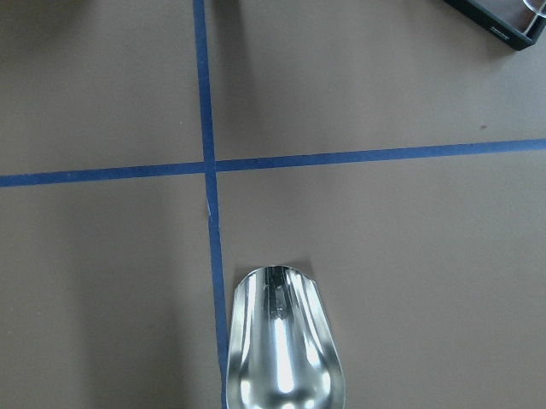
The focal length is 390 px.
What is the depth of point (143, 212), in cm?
35.1
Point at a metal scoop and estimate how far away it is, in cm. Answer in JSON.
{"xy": [281, 349], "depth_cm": 33.8}
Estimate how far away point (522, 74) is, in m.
0.375
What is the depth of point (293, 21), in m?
0.361
